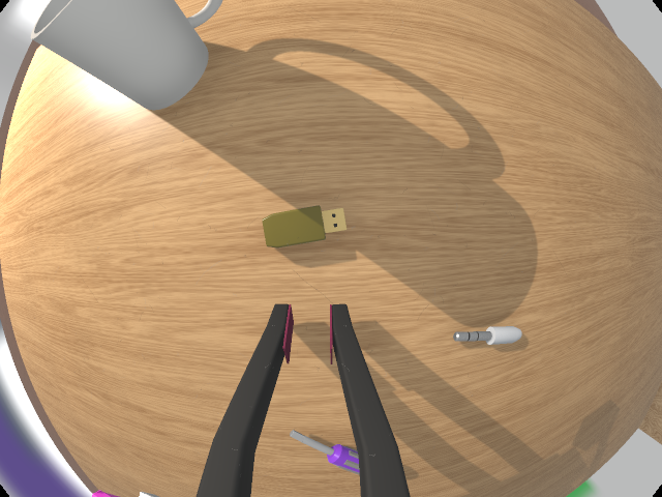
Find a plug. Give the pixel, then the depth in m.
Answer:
[490, 335], 0.139 m

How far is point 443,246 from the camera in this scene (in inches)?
5.65

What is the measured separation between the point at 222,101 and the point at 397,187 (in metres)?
0.124

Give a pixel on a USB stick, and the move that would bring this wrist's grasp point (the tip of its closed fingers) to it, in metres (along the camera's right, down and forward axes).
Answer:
(301, 226), offset (-0.004, -0.048, -0.007)

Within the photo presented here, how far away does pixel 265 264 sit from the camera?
143 mm

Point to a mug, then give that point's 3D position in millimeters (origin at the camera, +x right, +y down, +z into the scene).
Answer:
[145,60], at (-101, -102, 84)

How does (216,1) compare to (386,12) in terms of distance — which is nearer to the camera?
(216,1)

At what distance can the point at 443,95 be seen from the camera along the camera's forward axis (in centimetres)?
13.6

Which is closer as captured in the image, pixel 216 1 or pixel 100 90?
pixel 216 1

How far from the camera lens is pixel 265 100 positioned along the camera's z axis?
0.443 ft

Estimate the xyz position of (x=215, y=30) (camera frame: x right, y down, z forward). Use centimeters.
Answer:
(-8.9, -16.7, 12.8)

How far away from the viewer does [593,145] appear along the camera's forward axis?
13.8 centimetres

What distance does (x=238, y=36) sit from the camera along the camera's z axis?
5.11 inches

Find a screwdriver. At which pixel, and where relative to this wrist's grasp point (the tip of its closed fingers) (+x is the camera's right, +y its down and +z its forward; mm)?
(334,454), offset (14, 112, 2)

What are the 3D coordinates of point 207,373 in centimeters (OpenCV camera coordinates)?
(-8.7, 8.8, 14.8)

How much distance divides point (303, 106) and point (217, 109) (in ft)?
0.186

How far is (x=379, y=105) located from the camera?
136mm

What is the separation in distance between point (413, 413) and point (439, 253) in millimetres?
120

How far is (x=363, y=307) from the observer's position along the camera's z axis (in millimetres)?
146

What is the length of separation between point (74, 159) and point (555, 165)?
415 millimetres
